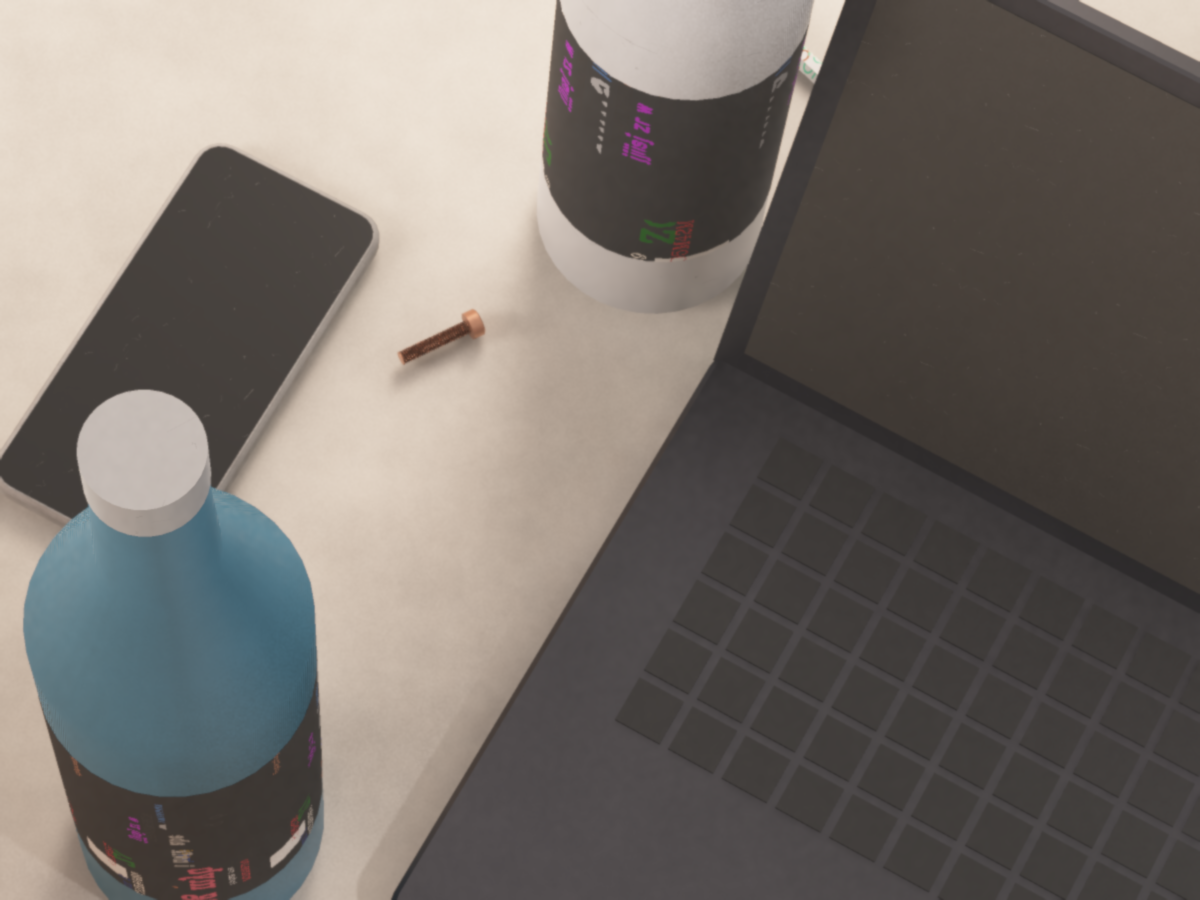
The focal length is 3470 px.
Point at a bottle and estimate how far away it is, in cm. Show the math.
Position in the image: (177, 670)
Opposite edges: (26, 653), (316, 640)
Size in pixels = √((316 − 26)² + (653 − 640)²) = 290 px
True size ≈ 7.5 cm
Depth = focal length × true size ÷ size in pixels = 3470 × 7.5 ÷ 290 = 89.7 cm
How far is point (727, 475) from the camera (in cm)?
111.9
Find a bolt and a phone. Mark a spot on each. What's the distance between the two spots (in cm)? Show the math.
Bolt: at (445, 337), depth ≈ 113.8 cm
Phone: at (200, 321), depth ≈ 113.3 cm
Offset across the image ≈ 8.0 cm
Depth offset = 113.8 − 113.3 = 0.5 cm
Total distance = √(offset across the image² + depth offset²) = √(8.0² + 0.5²) = 8.0 cm
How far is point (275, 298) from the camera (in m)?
1.138
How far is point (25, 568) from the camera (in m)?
1.106
